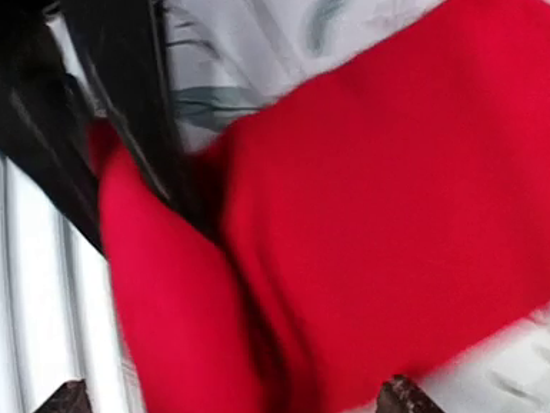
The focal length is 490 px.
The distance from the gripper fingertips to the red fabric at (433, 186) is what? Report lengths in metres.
Approx. 0.068 meters

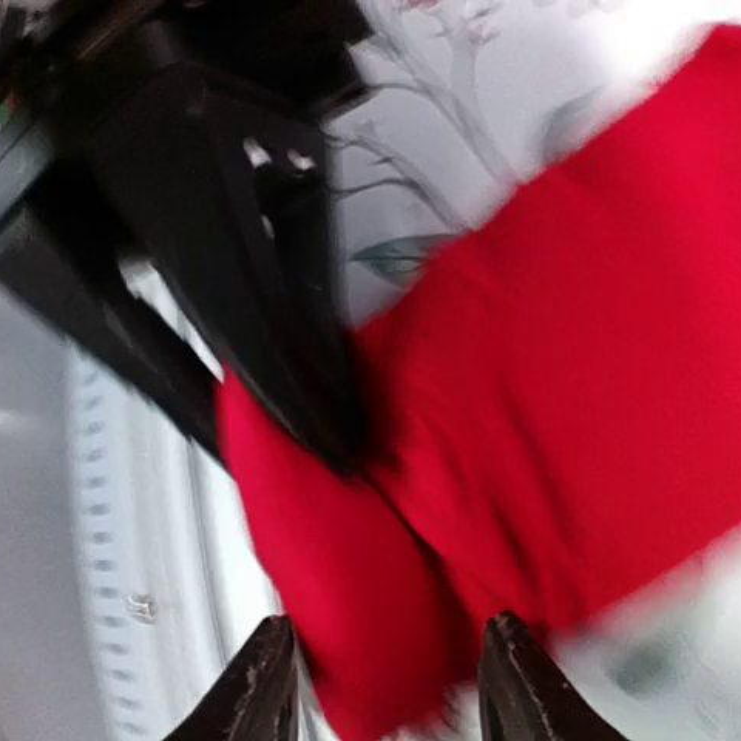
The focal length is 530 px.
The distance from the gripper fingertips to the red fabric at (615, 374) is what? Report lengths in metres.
Approx. 0.065 meters

